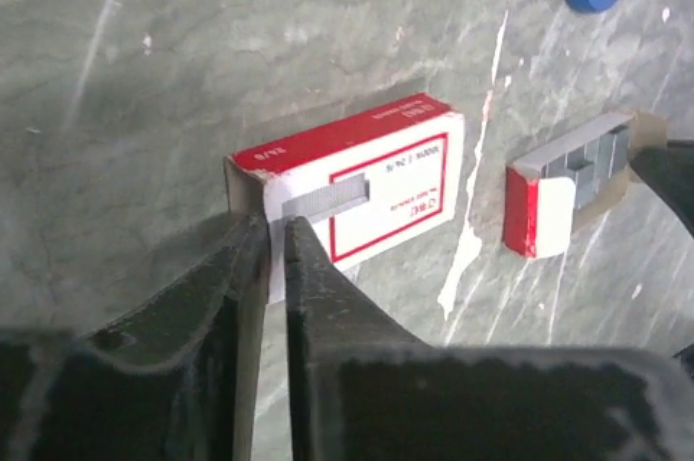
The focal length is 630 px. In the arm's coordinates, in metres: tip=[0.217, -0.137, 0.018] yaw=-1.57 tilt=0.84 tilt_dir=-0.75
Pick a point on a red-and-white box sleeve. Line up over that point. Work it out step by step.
Red-and-white box sleeve: pixel (368, 180)
Going straight down, the gripper lands at: (237, 202)
Offset right in the image ~ 0.030 m
Offset up in the image ~ 0.005 m
Image right, in the arm's axes = (cos(yaw), sin(yaw)) = (cos(-1.57), sin(-1.57)) = (0.001, -1.000)
Image up, in the arm's axes = (-sin(yaw), cos(yaw)) = (1.000, 0.001)
Move = offset right * image right + offset up * image up = 0.030 * (0.001, -1.000) + 0.005 * (1.000, 0.001) = (0.005, -0.030) m
New position = tip + move = (0.217, -0.137) + (0.005, -0.030) = (0.222, -0.167) m
Length of the move = sqrt(0.005**2 + (-0.030)**2) = 0.030 m
Already lined up (within 0.02 m)? 0.030 >= 0.02, so no
